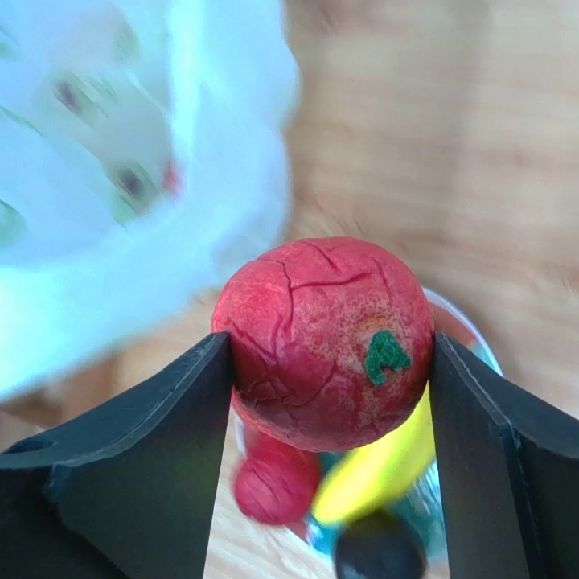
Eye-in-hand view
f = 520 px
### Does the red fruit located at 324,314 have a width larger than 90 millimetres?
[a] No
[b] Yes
[a]

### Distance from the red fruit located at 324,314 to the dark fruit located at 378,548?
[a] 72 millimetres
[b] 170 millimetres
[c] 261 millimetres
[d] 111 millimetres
[c]

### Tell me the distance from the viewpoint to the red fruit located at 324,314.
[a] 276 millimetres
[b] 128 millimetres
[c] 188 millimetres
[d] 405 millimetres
[b]

